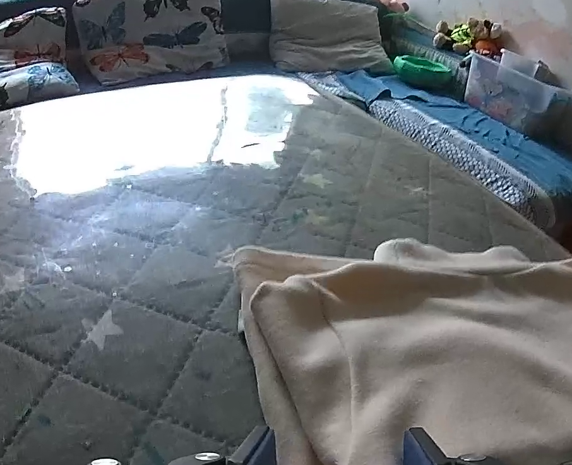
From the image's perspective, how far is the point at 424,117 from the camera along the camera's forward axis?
1.629 m

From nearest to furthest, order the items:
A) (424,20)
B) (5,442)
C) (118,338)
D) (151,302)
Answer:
(5,442) < (118,338) < (151,302) < (424,20)

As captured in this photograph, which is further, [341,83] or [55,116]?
[341,83]

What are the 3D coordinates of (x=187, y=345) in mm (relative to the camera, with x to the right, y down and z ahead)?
(-47, 51, 213)

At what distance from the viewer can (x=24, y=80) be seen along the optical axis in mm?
1385

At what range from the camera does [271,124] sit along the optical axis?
477 mm

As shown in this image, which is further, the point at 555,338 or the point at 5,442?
the point at 555,338

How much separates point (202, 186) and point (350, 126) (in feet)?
0.717

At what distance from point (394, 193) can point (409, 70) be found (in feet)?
5.965

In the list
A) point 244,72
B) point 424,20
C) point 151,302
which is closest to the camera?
point 151,302

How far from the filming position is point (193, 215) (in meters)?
0.312

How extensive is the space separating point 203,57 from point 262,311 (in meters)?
1.870

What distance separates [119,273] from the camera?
9.93 inches

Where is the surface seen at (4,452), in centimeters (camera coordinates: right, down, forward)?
(-11.8, 8.1, 15.0)

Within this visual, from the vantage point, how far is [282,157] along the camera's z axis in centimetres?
41.0

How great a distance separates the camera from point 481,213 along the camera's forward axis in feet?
1.248

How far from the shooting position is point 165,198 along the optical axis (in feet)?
1.081

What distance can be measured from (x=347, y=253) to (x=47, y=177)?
242 mm

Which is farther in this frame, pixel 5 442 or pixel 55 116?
pixel 55 116

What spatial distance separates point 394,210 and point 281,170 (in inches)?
3.83

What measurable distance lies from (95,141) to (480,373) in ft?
1.212

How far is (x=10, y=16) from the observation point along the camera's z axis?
4.920 feet

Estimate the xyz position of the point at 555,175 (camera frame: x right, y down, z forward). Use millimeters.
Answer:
(911, -234, 1429)
